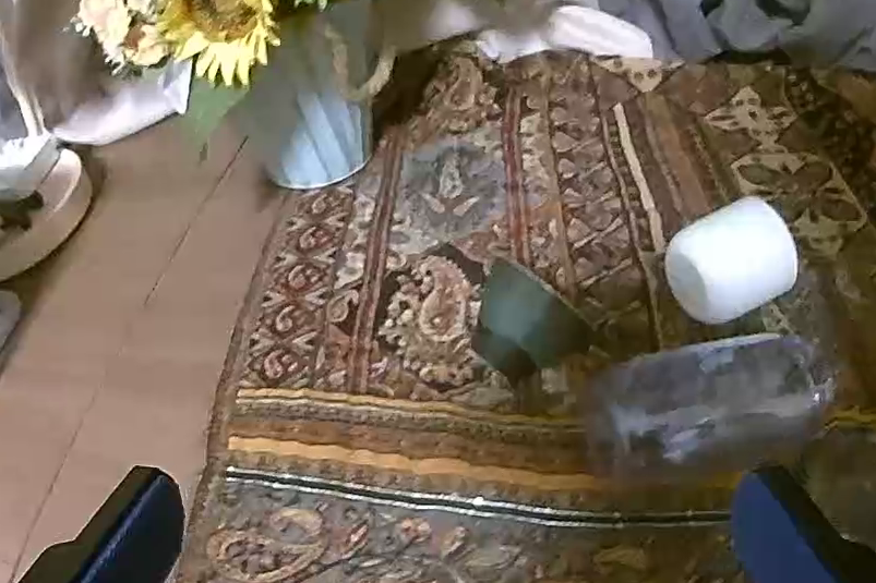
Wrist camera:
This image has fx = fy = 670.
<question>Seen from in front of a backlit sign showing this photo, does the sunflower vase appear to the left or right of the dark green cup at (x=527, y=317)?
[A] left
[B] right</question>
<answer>A</answer>
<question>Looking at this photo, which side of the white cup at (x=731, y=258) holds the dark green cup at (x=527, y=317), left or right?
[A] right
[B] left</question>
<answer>B</answer>
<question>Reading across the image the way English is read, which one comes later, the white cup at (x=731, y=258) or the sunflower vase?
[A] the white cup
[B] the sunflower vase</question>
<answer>A</answer>
